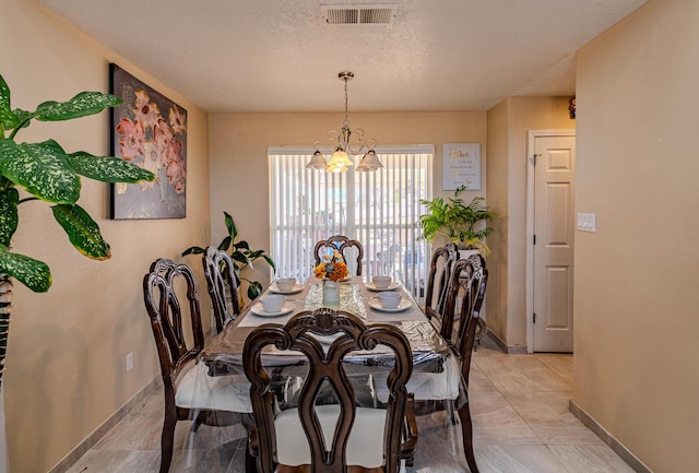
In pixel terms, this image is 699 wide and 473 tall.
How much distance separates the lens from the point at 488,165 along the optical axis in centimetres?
453

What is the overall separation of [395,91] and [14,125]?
297 cm

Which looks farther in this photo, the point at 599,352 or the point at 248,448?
the point at 599,352

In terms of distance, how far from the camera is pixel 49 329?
215 cm

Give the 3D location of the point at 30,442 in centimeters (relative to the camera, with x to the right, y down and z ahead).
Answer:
(-155, 100, 201)

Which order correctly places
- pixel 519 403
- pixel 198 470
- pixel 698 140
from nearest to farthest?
pixel 698 140 → pixel 198 470 → pixel 519 403

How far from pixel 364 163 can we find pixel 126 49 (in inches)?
69.6

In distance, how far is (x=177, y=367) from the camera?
6.88 feet

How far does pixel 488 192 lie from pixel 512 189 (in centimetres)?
57

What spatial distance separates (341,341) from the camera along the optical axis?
1.25m

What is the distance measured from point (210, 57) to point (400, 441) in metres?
2.69

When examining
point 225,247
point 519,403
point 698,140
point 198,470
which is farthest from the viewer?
point 225,247

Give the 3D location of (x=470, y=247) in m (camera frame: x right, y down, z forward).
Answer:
(1.22, 0.11, 4.18)

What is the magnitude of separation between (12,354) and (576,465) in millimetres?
2899

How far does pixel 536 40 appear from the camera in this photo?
2631 millimetres

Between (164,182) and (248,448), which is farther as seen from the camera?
(164,182)

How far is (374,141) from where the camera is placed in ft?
14.9

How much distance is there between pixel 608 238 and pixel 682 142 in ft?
2.34

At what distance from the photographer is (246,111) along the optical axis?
14.7ft

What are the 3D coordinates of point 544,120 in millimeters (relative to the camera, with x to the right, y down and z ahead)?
(1828, -1086, 3889)

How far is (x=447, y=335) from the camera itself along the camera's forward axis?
254cm

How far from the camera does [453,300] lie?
2.53m

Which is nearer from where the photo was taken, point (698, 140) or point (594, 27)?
point (698, 140)
